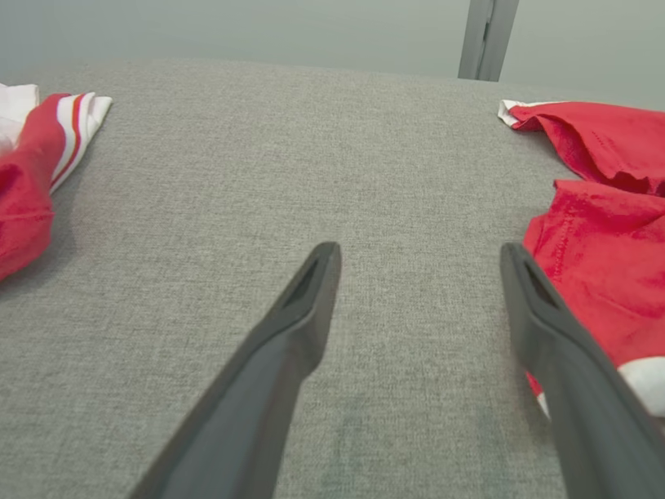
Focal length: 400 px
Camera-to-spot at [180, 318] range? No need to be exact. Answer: ~180 mm
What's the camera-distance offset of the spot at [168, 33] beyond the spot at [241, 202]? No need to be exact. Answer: ~422 mm
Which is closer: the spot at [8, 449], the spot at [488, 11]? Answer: the spot at [8, 449]
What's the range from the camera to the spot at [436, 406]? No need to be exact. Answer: ~148 mm
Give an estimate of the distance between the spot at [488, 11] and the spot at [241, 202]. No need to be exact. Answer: ~568 mm
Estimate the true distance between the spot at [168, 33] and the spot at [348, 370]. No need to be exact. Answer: ~671 mm
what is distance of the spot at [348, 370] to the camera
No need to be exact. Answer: ~160 mm
